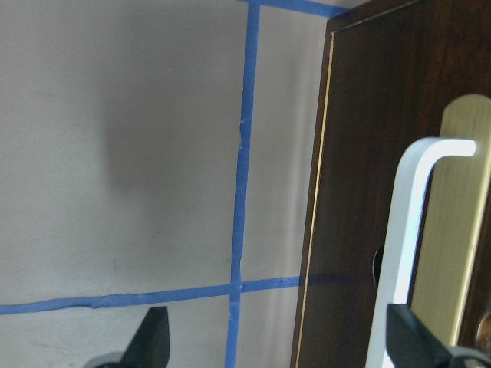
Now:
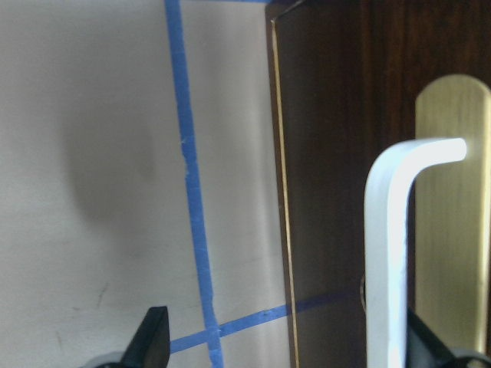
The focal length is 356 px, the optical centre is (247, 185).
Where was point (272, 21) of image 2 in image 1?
[332, 33]
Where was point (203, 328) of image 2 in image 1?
[229, 282]
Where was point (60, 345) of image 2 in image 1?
[114, 271]
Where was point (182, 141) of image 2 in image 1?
[241, 121]
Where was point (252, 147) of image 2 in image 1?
[295, 136]
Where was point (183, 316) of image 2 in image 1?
[215, 268]
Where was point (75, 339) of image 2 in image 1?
[127, 268]
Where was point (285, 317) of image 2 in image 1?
[296, 287]
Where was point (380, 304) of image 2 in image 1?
[397, 253]
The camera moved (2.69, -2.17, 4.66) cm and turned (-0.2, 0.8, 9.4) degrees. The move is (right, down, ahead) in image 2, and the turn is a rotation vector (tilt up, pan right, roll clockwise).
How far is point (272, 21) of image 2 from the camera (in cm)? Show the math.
Match in image 1: (332, 33)
Lens distortion: small
With the camera's turn undone = (332, 33) rotated by (0.2, -0.8, -9.4) degrees = (301, 21)
Shift in x = 301 - 272 = 29 px
Pixels from centre = 301 - 247 = 54 px
Depth = (focal length × move right - pixels from centre × move ahead) / shift = (356 × 2.69 - 54 × 4.66) / 29 = (957.64 - 251.64) / 29 = 706 / 29 = 24.3 cm
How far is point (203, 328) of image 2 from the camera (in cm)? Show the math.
Match in image 1: (229, 282)
Lens distortion: small
With the camera's turn undone = (229, 282) rotated by (0.2, -0.8, -9.4) degrees = (240, 283)
Shift in y = 283 - 328 = -45 px
Pixels from centre = 283 - 185 = 98 px
Depth = (focal length × move down - pixels from centre × move ahead) / shift = (356 × (-2.17) - 98 × 4.66) / (-45) = (-772.52 - 456.68) / (-45) = -1229.2 / (-45) = 27.3 cm
